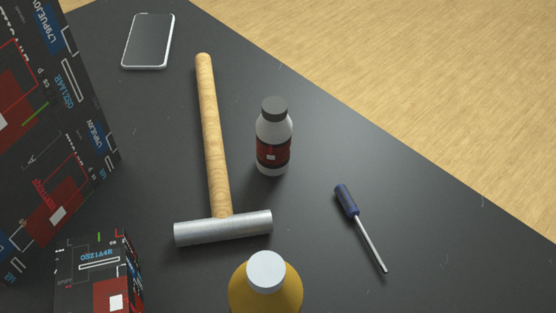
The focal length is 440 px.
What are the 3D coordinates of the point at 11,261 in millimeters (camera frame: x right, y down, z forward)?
(-277, 109, 456)

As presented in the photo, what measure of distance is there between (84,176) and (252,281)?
0.29 metres

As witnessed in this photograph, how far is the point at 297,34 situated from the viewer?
2.24 m

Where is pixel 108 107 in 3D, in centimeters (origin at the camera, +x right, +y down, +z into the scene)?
(-24.7, -7.2, 63.6)

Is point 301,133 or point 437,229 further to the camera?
point 301,133

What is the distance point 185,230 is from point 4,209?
0.576 feet

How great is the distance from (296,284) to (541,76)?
219.1 cm

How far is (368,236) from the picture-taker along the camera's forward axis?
50.5 centimetres

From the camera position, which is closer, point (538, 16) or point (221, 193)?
point (221, 193)

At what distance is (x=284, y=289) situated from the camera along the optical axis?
34.6 cm

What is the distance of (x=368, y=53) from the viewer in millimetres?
2164

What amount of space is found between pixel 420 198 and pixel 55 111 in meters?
0.43

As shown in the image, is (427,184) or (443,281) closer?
(443,281)

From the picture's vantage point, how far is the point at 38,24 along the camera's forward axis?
385 mm

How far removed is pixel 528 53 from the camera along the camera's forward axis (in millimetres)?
2205

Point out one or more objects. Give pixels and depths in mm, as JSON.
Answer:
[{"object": "hammer", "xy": [217, 177], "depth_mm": 532}, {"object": "bottle", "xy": [265, 285], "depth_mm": 325}, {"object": "phone", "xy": [148, 41], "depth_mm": 721}]

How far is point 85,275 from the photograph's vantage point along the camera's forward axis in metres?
0.40

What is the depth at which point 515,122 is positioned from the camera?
1900 mm
